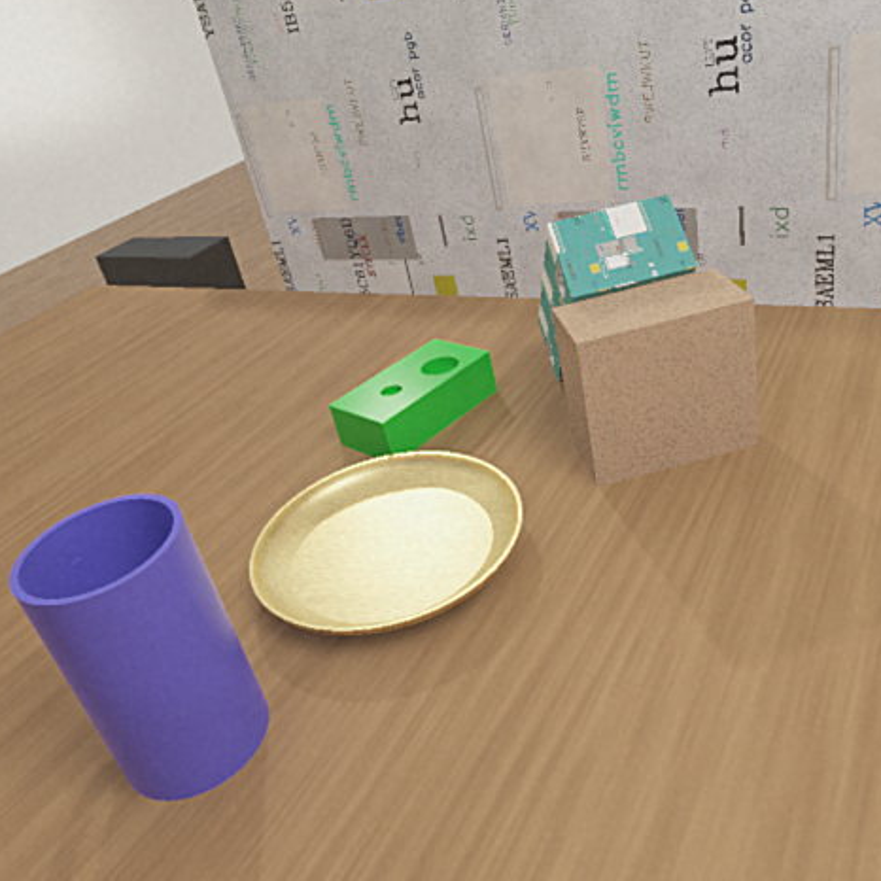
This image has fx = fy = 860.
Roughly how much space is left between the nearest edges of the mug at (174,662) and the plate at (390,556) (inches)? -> 1.1 inches
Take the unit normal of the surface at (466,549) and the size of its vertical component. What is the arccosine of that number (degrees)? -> 0 deg
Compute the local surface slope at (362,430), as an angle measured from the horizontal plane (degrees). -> 90 deg
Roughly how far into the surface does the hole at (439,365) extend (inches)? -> 0.3 inches
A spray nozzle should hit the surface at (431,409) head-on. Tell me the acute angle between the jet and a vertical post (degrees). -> 90 deg
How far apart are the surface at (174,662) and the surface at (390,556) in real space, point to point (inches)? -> 5.9 inches
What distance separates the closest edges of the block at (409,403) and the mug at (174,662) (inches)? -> 7.0 inches
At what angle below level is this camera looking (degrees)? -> 31 deg
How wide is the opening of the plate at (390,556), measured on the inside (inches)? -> 5.7 inches
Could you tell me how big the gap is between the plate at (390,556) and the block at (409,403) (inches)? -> 0.7 inches
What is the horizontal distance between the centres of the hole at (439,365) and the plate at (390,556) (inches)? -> 6.2 inches
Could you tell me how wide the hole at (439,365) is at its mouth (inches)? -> 1.1 inches
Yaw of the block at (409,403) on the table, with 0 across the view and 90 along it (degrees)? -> 46 deg
